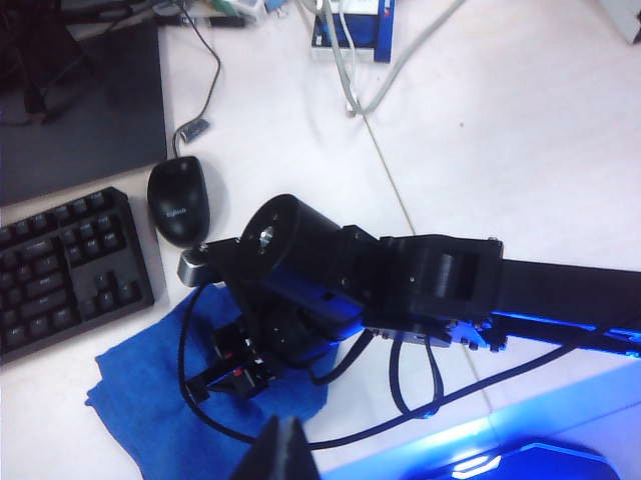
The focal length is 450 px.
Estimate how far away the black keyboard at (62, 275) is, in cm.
47.2
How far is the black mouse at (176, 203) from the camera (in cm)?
46.6
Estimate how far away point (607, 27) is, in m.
0.546
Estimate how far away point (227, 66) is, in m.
0.577
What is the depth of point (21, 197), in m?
0.525
